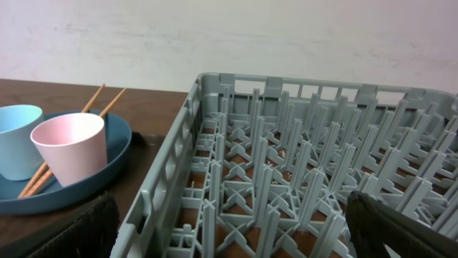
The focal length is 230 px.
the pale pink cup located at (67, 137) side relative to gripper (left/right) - Left.
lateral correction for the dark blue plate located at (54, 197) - 187 millimetres to the left.
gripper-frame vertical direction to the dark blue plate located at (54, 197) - Down.
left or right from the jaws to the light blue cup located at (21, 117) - Left.
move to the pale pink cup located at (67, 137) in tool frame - 211 millimetres to the left, 66 millimetres down, 197 millimetres forward.
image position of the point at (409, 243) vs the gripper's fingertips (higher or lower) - Lower.
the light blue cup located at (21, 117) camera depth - 313 millimetres.
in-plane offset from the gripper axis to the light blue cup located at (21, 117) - 281 millimetres to the left, 46 millimetres down.
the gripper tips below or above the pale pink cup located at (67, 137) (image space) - Below.
